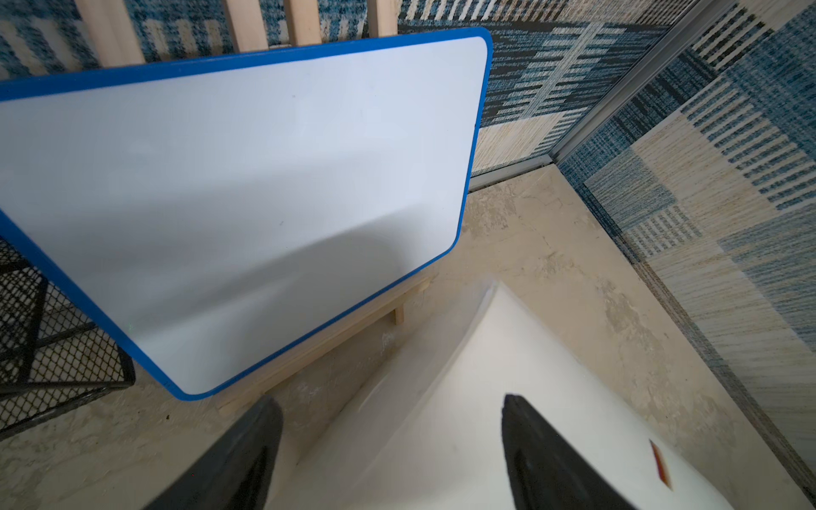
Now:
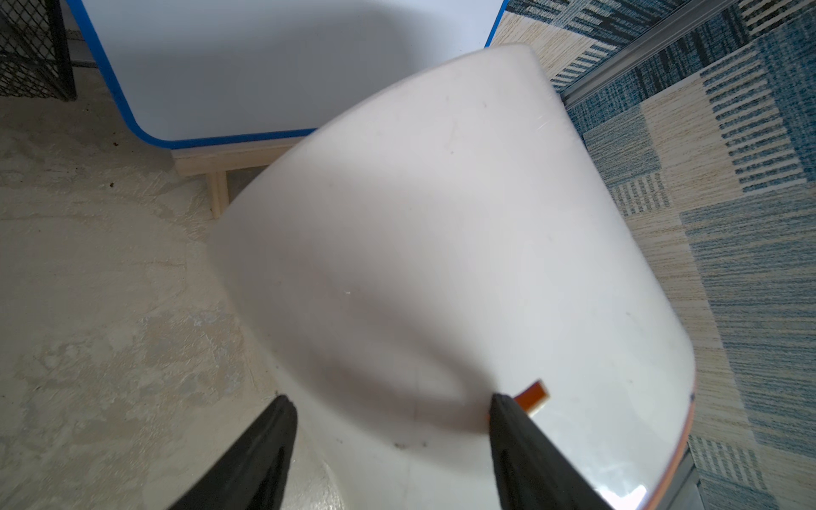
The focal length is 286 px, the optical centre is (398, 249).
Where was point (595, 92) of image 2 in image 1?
[582, 144]
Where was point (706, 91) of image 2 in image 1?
[694, 124]
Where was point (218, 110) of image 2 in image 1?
[247, 352]
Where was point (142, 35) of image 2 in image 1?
[180, 341]
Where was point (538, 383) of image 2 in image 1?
out of view
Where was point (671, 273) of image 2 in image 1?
[734, 304]
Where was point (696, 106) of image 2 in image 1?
[690, 139]
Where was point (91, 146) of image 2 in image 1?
[148, 387]
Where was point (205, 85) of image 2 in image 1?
[234, 343]
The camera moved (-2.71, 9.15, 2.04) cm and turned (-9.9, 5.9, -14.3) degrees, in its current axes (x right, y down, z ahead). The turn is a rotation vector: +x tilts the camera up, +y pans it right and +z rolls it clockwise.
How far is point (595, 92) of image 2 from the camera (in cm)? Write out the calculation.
Match in image 1: (582, 144)
Lens distortion: small, but non-square pixels can throw off triangulation
Estimated depth ≈ 61.3 cm
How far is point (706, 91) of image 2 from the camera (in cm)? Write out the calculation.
Match in image 1: (694, 124)
Lens distortion: small, but non-square pixels can throw off triangulation
Estimated depth ≈ 47.8 cm
